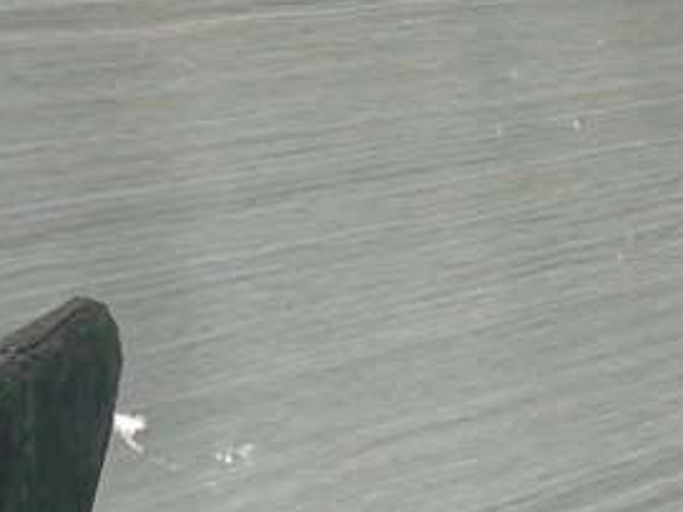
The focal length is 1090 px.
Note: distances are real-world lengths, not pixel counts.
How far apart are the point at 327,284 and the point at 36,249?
0.308 ft

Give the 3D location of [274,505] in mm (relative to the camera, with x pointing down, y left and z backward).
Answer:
(81, 20, -364)

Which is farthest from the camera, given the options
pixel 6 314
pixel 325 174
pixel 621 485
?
pixel 621 485

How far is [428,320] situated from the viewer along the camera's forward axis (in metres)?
0.39

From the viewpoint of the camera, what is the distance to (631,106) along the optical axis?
16.65 inches

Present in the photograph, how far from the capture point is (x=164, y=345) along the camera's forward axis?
0.35 m

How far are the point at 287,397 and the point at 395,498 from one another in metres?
0.05

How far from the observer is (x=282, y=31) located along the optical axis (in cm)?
37.5

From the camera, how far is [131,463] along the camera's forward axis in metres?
0.35

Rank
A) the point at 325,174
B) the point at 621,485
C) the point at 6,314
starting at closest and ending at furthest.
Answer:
the point at 6,314
the point at 325,174
the point at 621,485

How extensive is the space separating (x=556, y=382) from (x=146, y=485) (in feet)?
0.49

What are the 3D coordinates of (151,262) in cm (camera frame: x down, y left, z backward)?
(0.1, 5.9, -35.6)

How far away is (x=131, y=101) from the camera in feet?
1.17

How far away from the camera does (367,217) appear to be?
1.251 feet

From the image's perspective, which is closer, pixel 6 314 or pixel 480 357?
pixel 6 314

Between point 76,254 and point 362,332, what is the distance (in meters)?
0.10

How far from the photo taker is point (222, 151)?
0.36 m

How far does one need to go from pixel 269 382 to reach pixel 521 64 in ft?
0.50

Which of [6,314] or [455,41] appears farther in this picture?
[455,41]

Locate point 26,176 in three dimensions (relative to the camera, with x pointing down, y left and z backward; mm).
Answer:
(-25, 95, -344)

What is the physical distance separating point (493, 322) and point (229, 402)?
100 millimetres

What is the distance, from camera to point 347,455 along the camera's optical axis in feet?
1.23
